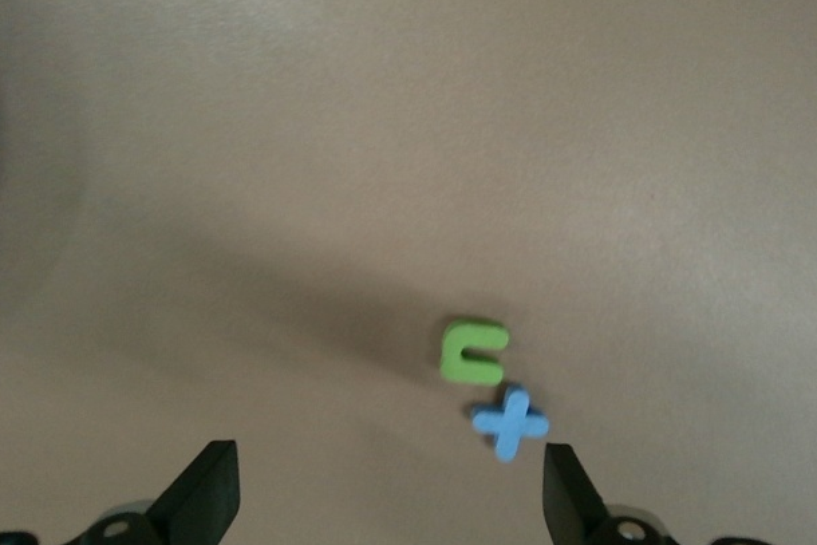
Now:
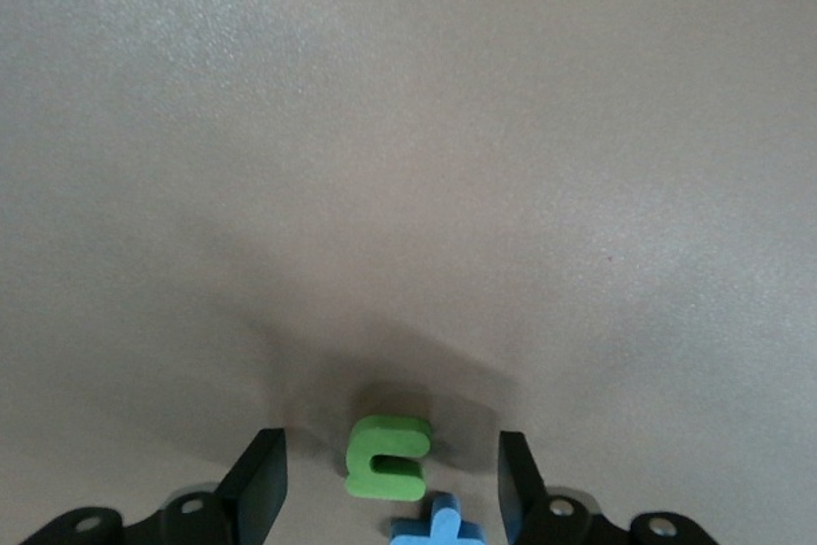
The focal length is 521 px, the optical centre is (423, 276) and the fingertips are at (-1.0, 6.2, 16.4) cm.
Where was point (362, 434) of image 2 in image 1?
[455, 331]
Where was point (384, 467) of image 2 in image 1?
[471, 357]
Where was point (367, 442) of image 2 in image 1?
[460, 336]
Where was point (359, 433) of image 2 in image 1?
[453, 330]
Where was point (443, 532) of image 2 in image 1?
[515, 411]
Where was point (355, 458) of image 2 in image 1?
[449, 350]
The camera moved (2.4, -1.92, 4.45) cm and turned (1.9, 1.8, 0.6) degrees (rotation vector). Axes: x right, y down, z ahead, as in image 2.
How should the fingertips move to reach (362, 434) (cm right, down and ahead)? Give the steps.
Match in image 1: (455, 331)
Lens distortion: small
Corrected for the turn = (455, 331) rotated by (-1.9, -1.8, -0.6) degrees = (439, 348)
Parallax in y = 348 - 434 = -86 px
Pixels from centre = 348 - 276 = 72 px
Depth = (focal length * move down - pixels from centre * move ahead) / parallax = (521 * (-1.92) - 72 * 4.45) / (-86) = (-1000.32 - 320.4) / (-86) = -1320.72 / (-86) = 15.4 cm
Right of the camera = (x - centre x) * depth / focal length = (362 - 423) * 15.4 / 521 = -1.8 cm
Down from the camera = (y - centre y) * depth / focal length = (434 - 276) * 15.4 / 521 = 4.7 cm
From the fingertips = (right, down, depth) - fingertips = (-1.8, 4.7, 15.4) - (-1.0, 6.2, 16.4) = (-0.8, -1.5, -1.0) cm
Between the fingers? maybe
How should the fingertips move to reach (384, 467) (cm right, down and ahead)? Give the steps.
Match in image 1: (471, 357)
Lens distortion: small
Corrected for the turn = (471, 357) rotated by (-1.9, -1.8, -0.6) degrees = (456, 374)
Parallax in y = 374 - 467 = -93 px
Pixels from centre = 374 - 276 = 98 px
Depth = (focal length * move down - pixels from centre * move ahead) / parallax = (521 * (-1.92) - 98 * 4.45) / (-93) = (-1000.32 - 436.1) / (-93) = -1436.42 / (-93) = 15.4 cm
Right of the camera = (x - centre x) * depth / focal length = (384 - 423) * 15.4 / 521 = -1.2 cm
Down from the camera = (y - centre y) * depth / focal length = (467 - 276) * 15.4 / 521 = 5.6 cm
From the fingertips = (right, down, depth) - fingertips = (-1.2, 5.6, 15.4) - (-1.0, 6.2, 16.4) = (-0.2, -0.6, -1.0) cm
Between the fingers? yes
